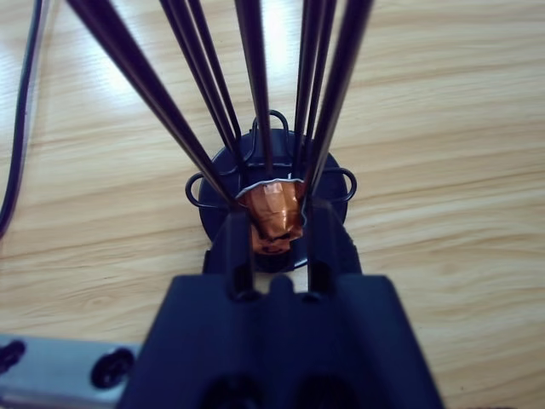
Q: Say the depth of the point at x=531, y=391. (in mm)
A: ~168 millimeters
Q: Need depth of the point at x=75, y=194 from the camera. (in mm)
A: ~196 millimeters
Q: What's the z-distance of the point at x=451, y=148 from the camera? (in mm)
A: ~204 millimeters
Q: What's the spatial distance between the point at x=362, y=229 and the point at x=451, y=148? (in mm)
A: ~101 millimeters
